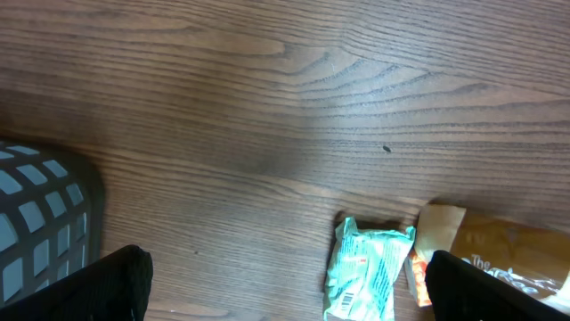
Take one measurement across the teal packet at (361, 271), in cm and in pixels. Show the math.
Real span ~ 6.4 cm
Endpoints: (328, 265), (396, 279)
Apparent span = sqrt((396 - 328)**2 + (279 - 265)**2) = 69 px
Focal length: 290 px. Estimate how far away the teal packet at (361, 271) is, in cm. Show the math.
Depth = focal length * real span / apparent span = 290 * 6.4 / 69 = 26.9 cm
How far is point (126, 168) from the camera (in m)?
0.282
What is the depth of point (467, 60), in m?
0.255
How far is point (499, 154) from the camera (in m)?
0.274
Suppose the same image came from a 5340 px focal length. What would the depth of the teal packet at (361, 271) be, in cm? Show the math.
Depth = focal length * real span / apparent span = 5340 * 6.4 / 69 = 495.3 cm
